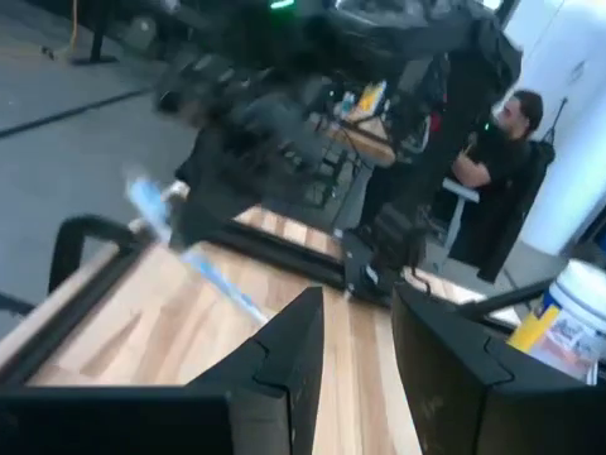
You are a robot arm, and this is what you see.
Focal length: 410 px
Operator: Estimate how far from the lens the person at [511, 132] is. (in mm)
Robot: It's 2064 millimeters away.
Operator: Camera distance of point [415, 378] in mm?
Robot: About 85 millimeters.
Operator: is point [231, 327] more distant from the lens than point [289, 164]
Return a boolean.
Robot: true
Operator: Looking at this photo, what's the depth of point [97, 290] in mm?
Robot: Roughly 472 millimeters from the viewpoint.
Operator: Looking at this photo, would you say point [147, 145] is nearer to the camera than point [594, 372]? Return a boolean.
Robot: false
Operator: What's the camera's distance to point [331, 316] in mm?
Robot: Maybe 612 millimeters.
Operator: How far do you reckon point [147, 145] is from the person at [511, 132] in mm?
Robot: Roughly 2399 millimeters in a straight line.
